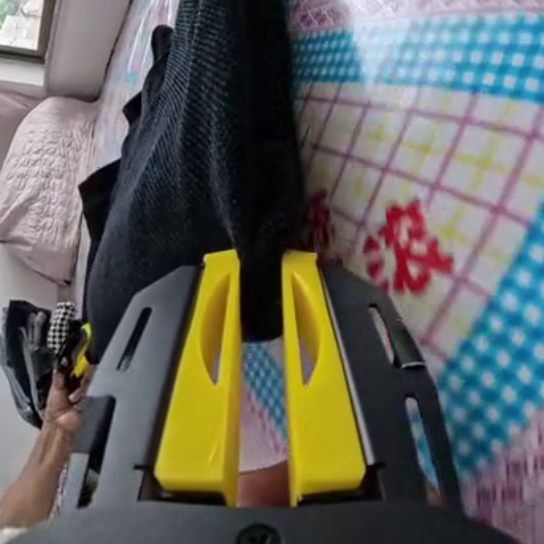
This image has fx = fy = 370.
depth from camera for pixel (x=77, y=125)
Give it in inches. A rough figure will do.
91 inches.
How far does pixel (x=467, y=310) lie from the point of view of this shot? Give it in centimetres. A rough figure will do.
17 centimetres.
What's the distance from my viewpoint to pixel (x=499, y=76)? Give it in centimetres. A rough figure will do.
15 centimetres.
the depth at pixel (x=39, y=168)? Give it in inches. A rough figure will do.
84 inches.
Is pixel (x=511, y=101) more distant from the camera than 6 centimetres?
Yes.
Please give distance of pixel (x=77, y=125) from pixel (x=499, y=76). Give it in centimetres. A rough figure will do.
279 centimetres.
